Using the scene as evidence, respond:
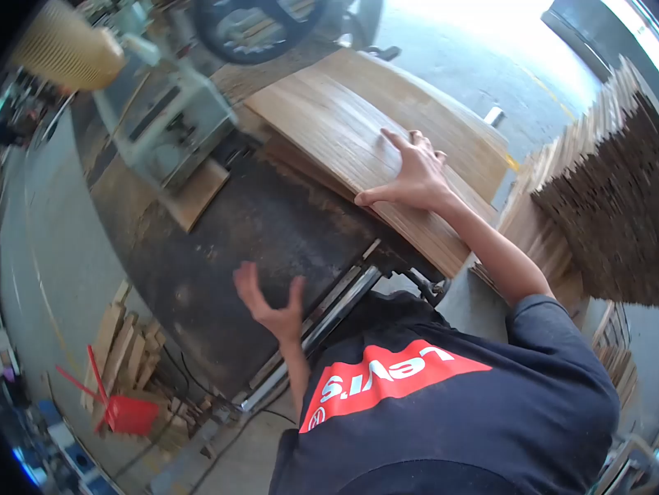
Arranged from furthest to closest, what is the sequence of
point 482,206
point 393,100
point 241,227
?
point 241,227, point 393,100, point 482,206

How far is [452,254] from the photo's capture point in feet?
1.153

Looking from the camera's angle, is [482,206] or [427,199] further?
[482,206]

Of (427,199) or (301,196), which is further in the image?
(301,196)

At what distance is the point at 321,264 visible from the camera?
0.563 meters

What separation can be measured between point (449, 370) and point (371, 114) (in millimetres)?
435

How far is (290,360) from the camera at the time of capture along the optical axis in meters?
0.452

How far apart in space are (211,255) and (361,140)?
42.7 centimetres

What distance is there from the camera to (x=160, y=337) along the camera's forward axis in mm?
1014

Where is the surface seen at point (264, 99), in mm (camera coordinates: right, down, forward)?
(-134, -293, 432)

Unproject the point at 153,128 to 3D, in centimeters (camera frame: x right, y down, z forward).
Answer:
(-36.0, -23.9, 37.8)

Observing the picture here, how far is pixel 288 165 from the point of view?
0.588m

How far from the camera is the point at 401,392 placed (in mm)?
210

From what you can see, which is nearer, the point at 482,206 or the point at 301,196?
the point at 482,206

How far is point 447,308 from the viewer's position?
51.56 inches

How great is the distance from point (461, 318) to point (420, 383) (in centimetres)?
136.1

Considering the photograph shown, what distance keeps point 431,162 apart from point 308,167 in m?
0.321

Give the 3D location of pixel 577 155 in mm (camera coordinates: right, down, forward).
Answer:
(1069, -414, 636)

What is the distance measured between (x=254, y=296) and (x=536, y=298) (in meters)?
0.460

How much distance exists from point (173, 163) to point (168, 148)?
2.05 inches

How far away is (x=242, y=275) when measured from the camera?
464 millimetres

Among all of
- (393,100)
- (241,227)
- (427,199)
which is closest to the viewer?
(427,199)

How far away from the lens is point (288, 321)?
1.465ft
